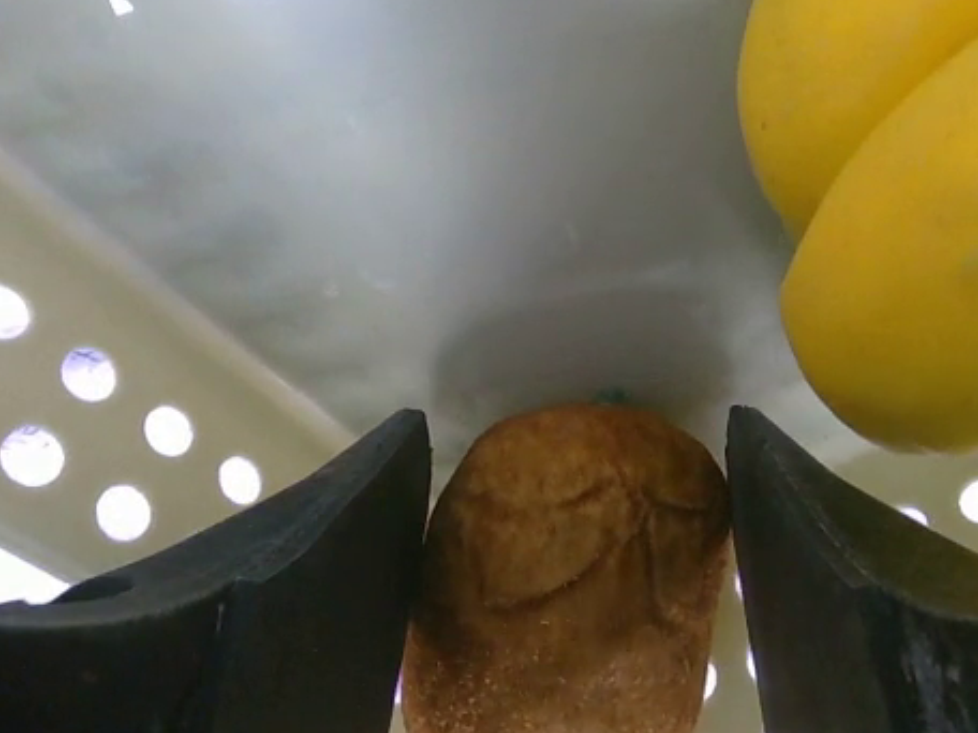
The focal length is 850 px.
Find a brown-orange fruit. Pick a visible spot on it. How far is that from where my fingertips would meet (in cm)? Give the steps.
Where the fingertips would meet: at (580, 424), depth ≈ 14.9 cm
Brown-orange fruit: at (578, 532), depth ≈ 12.6 cm
Ahead = object depth − fingertip depth = 12.6 − 14.9 = -2.3 cm
Right of the fingertips ≈ 0.1 cm
Down from the fingertips ≈ 1.3 cm
Distance = √(ahead² + right² + down²) = √((-2.3)² + 0.1² + 1.3²) = 2.6 cm
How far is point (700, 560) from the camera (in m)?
0.13
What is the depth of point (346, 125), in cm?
12.2
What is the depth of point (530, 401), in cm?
15.8
